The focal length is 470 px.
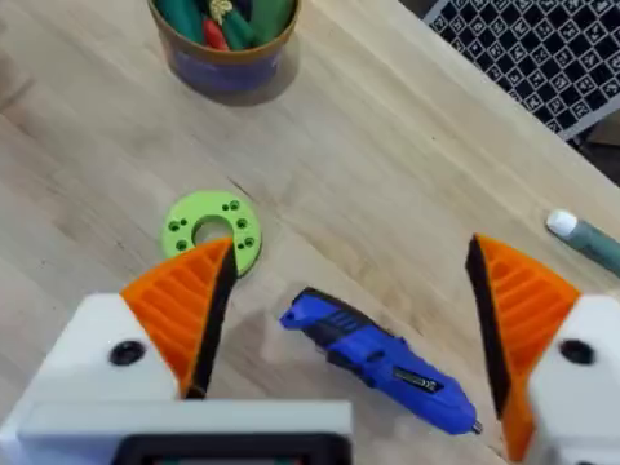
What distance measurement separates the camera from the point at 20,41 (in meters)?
0.476

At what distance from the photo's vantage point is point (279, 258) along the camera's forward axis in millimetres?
471

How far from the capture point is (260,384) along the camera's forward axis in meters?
0.440

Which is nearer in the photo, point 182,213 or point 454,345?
point 182,213

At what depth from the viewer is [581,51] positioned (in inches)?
52.70

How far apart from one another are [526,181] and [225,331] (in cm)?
38.7

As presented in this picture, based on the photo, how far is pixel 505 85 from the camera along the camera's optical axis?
159.7cm

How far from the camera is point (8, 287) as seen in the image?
0.421 meters

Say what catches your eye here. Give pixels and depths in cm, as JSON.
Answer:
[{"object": "screwdriver", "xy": [382, 368], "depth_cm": 36.4}, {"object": "patterned board", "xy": [557, 52], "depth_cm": 139.8}, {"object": "teal marker", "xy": [601, 246], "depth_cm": 52.1}]

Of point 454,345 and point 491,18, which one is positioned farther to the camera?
point 491,18

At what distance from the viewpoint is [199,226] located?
0.459 m

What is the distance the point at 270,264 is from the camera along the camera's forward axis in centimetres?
46.8

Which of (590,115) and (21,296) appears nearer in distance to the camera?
(21,296)

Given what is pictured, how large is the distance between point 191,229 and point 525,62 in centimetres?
144.4

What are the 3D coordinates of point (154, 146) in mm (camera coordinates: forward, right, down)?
(475, -152, -85)

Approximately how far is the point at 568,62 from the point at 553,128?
0.785 feet

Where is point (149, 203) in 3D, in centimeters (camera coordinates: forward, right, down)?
(46.1, -15.2, -2.8)

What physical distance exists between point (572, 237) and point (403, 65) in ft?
0.927
